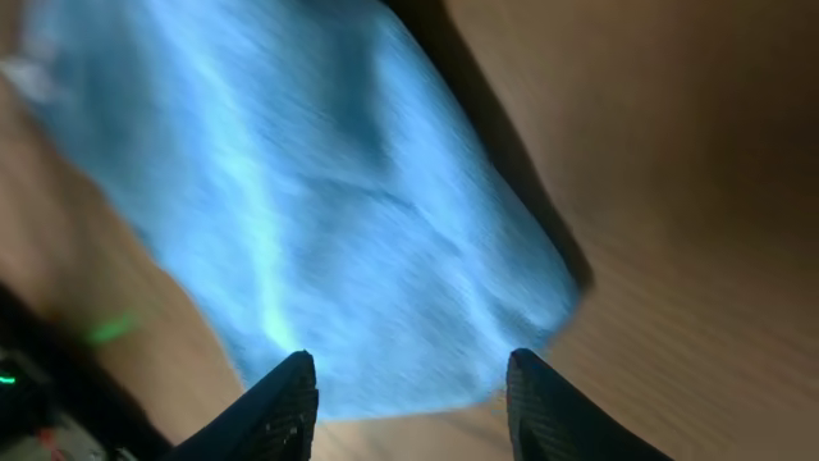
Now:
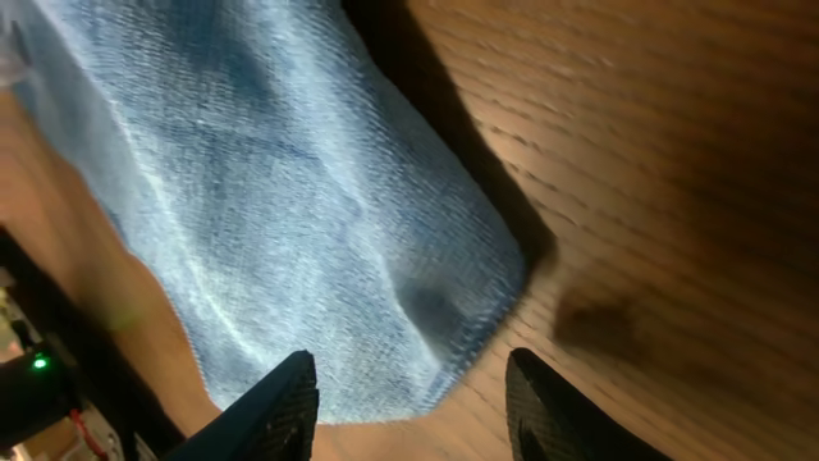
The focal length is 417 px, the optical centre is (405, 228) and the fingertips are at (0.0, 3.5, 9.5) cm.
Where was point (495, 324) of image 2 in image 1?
[558, 335]
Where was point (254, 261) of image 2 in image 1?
[330, 279]
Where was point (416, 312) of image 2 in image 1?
[498, 324]
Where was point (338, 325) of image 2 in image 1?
[415, 335]
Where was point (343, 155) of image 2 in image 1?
[455, 211]
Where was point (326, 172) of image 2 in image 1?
[423, 218]
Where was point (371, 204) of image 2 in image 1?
[477, 247]
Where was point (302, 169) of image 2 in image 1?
[399, 214]
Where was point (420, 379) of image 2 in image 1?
[487, 376]
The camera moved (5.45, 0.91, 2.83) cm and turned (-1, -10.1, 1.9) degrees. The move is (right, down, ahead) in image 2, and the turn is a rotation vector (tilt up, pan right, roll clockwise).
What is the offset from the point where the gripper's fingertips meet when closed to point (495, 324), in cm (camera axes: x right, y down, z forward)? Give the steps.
In image 1: (558, 335)
Lens distortion: small
Without the rotation = (558, 335) rotated by (1, 10.1, -1.9) degrees = (651, 329)
Shift in x = 651 - 495 = 156 px
Pixels from centre = 651 - 405 = 246 px
Depth = (focal length * move right - pixels from centre * move ahead) / shift = (417 * 5.45 - 246 * 2.83) / 156 = (2272.65 - 696.18) / 156 = 1576.47 / 156 = 10.1 cm
Right of the camera = (x - centre x) * depth / focal length = (495 - 405) * 10.1 / 417 = 2.2 cm
Down from the camera = (y - centre y) * depth / focal length = (324 - 228) * 10.1 / 417 = 2.3 cm
Offset = (right, down, depth) - fingertips = (2.2, 2.3, 10.1) - (0.0, 3.5, 9.5) = (2.2, -1.2, 0.6) cm
Between the fingers? maybe
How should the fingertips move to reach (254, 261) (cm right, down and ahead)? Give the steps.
In image 1: (330, 279)
Lens distortion: small
Without the rotation = (330, 279) rotated by (1, 10.1, -1.9) degrees = (406, 272)
Shift in x = 406 - 254 = 152 px
Pixels from centre = 406 - 405 = 1 px
Depth = (focal length * move right - pixels from centre * move ahead) / shift = (417 * 5.45 - 1 * 2.83) / 152 = (2272.65 - 2.83) / 152 = 2269.82 / 152 = 14.9 cm
Right of the camera = (x - centre x) * depth / focal length = (254 - 405) * 14.9 / 417 = -5.4 cm
Down from the camera = (y - centre y) * depth / focal length = (261 - 228) * 14.9 / 417 = 1.2 cm
Offset = (right, down, depth) - fingertips = (-5.4, 1.2, 14.9) - (0.0, 3.5, 9.5) = (-5.4, -2.3, 5.4) cm
Between the fingers? no
